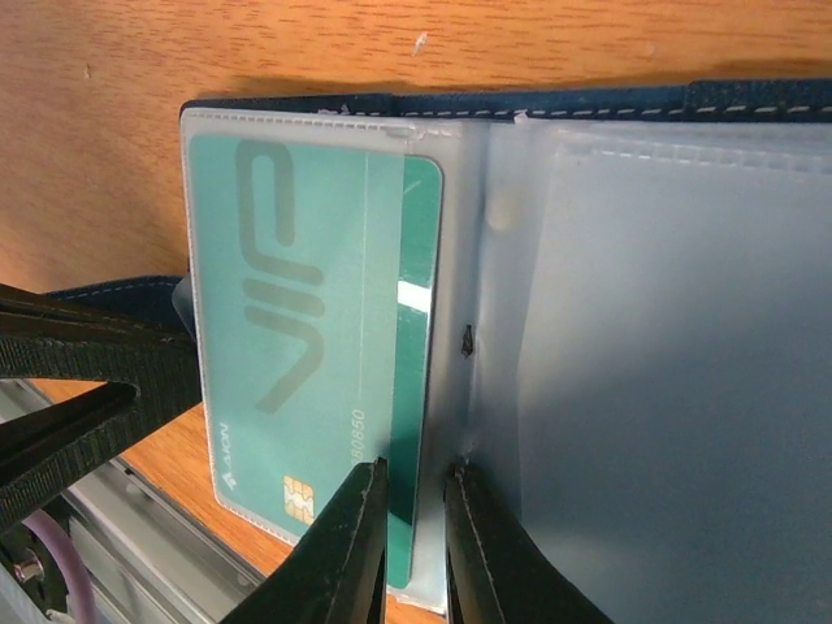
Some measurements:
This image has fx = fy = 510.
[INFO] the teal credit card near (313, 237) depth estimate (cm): 8.7
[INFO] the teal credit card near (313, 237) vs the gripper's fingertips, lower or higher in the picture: higher
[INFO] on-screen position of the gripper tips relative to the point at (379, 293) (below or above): below
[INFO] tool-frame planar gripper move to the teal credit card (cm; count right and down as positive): -1.7, -4.5
